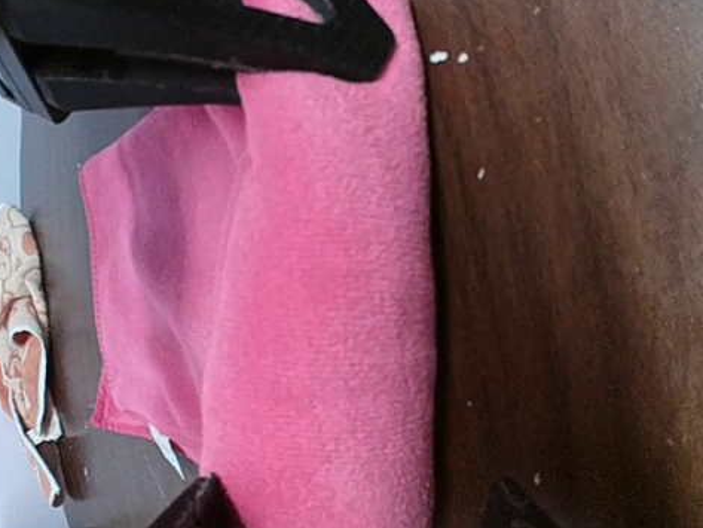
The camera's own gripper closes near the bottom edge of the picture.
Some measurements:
For the TCP to aim directly at the pink towel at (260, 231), the required in-plane correction is 0.019 metres left and 0.049 metres up.
Along the gripper's pointing direction, the pink towel lies ahead of the fingertips by 0.028 metres.
